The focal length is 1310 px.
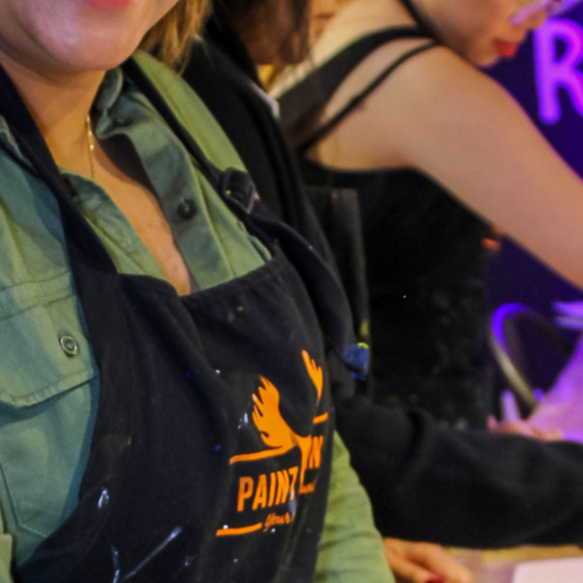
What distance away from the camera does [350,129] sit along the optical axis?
152cm

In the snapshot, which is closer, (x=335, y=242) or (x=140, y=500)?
(x=140, y=500)

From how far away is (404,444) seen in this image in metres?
1.20

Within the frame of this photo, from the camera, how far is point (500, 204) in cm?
153

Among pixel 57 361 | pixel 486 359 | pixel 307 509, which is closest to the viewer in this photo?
pixel 57 361

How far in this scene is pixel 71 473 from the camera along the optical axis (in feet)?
2.34

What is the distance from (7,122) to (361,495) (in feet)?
1.60

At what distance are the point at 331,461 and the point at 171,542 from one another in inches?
9.5

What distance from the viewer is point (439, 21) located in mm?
1558

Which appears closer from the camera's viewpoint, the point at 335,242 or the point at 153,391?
the point at 153,391

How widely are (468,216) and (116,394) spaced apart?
894 millimetres

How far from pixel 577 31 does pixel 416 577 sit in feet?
2.44

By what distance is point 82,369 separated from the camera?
0.72 meters

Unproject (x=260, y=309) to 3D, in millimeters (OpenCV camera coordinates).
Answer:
(-20, 12, 878)

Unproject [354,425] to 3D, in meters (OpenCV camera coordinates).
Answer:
(0.06, 0.12, 1.19)

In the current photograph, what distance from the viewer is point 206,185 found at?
93 centimetres

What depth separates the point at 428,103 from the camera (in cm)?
150

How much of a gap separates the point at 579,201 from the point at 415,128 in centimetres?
22

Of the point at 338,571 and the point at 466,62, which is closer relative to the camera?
the point at 338,571

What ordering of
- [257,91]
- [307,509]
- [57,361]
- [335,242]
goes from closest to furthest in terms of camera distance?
1. [57,361]
2. [307,509]
3. [257,91]
4. [335,242]

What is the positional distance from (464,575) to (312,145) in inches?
20.6

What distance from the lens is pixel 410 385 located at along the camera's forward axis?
1682mm

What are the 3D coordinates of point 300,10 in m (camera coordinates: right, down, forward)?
(0.01, -0.27, 1.27)
